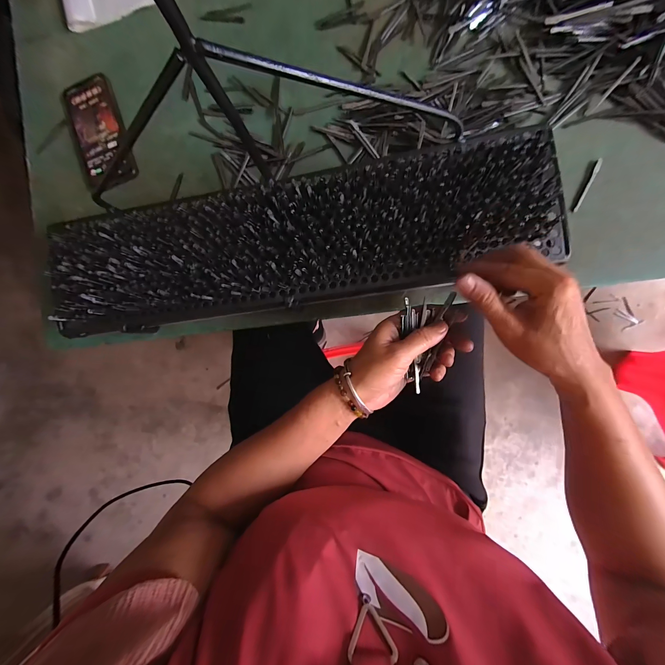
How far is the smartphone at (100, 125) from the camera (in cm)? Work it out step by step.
Opposite edges: (82, 80), (116, 186)
Real size across the line of sight ~ 16.5 cm
Size in pixels = sqrt((116 - 82)**2 + (186 - 80)**2) = 111 px
Focal length ~ 290 px
Distance = focal length * real size / size in pixels = 290 * 16.5 / 111 = 43.1 cm
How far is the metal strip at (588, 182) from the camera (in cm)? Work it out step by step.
Opposite edges: (598, 158), (573, 213)
Real size across the line of sight ~ 7.3 cm
Size in pixels = sqrt((598 - 573)**2 + (213 - 158)**2) = 60 px
Distance = focal length * real size / size in pixels = 290 * 7.3 / 60 = 35.3 cm
